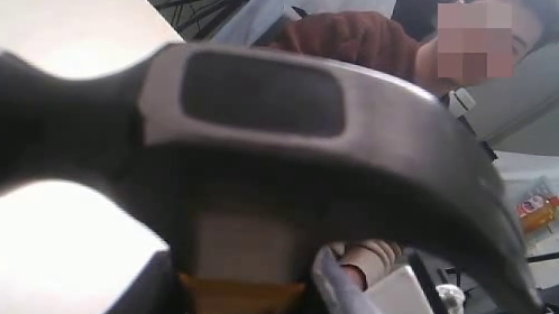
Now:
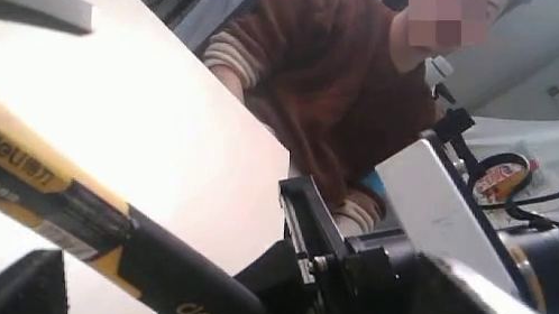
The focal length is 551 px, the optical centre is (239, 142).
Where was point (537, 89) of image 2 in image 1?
[555, 124]
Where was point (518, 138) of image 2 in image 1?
[538, 174]
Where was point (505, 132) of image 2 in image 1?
[526, 167]
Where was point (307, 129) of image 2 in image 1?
hidden
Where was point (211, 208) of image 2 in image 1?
hidden
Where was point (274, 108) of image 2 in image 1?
hidden
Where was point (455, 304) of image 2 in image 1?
on the gripper
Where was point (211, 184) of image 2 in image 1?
hidden
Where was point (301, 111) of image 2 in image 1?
hidden
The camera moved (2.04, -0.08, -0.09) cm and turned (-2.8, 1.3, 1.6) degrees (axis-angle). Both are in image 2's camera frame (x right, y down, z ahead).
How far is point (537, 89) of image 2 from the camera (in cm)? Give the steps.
Same point in image 1: (555, 124)
Lens distortion: small
Without the rotation = (555, 124) rotated by (2.8, -1.3, -1.6) degrees = (539, 89)
Shift in x = 539 - 537 = 2 px, too small to triangulate
Estimated depth ~ 473.2 cm
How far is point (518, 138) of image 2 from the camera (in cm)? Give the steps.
Same point in image 1: (538, 174)
Lens distortion: small
Without the rotation = (538, 174) rotated by (2.8, -1.3, -1.6) degrees = (522, 139)
Shift in x = 522 - 518 = 4 px, too small to triangulate
Estimated depth ~ 234.6 cm
